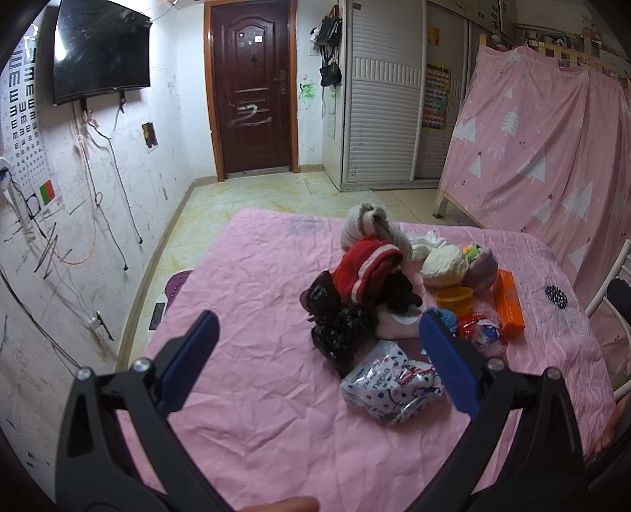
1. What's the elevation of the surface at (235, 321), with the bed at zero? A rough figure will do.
0 cm
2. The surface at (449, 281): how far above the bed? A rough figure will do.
2 cm
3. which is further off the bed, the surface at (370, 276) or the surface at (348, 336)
The surface at (370, 276)
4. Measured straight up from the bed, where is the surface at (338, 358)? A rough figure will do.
2 cm
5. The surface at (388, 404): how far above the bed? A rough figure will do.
2 cm
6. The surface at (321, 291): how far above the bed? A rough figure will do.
5 cm
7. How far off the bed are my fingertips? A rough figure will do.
8 cm
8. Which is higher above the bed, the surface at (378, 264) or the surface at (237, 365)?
The surface at (378, 264)
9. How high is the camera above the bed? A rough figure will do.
19 cm
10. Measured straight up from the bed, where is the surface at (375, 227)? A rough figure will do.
6 cm
